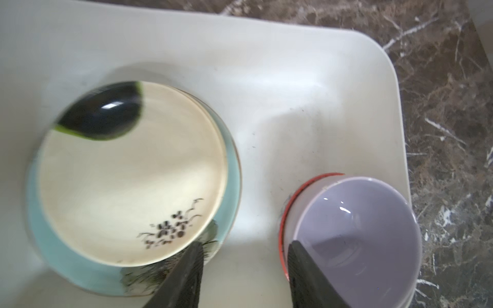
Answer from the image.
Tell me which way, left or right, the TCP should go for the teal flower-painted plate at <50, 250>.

left

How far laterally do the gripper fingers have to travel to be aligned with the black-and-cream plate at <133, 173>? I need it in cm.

left 10.4 cm

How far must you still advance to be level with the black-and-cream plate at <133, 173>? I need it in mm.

79 mm

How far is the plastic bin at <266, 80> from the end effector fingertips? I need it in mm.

199 mm

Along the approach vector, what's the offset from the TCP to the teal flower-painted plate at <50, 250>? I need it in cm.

4.3 cm

